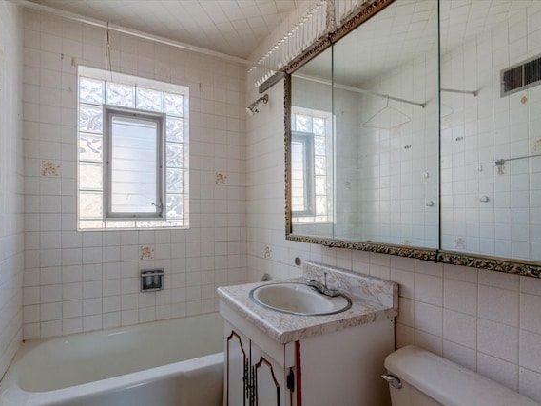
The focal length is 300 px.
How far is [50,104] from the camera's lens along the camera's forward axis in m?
1.92

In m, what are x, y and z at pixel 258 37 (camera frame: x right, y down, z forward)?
(-0.10, -1.27, 2.27)

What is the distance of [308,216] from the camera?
72.6 inches

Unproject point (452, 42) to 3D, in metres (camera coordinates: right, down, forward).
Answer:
(0.69, -0.61, 1.15)

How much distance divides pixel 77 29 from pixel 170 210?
1.42 metres

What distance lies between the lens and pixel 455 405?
0.85 m

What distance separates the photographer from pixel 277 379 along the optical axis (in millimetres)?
1077

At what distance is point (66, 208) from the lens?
6.39ft

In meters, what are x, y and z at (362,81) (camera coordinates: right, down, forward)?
(0.49, -0.64, 1.59)

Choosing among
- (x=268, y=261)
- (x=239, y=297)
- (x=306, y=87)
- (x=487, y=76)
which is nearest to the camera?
(x=487, y=76)

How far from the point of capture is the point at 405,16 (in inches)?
51.3

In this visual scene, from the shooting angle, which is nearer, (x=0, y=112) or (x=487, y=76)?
(x=487, y=76)

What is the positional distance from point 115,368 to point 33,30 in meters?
2.29

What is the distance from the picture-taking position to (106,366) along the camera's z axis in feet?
6.45

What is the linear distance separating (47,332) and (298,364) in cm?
181

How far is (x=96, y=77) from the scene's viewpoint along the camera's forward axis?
2.14 metres

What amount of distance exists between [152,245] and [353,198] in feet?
4.96

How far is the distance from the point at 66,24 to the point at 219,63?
3.59 feet

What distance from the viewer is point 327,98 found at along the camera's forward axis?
1764 mm

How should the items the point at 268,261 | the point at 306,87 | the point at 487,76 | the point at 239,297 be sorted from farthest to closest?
the point at 268,261 > the point at 306,87 > the point at 239,297 > the point at 487,76

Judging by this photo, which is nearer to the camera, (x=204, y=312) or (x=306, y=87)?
(x=306, y=87)

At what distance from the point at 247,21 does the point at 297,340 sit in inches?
80.4
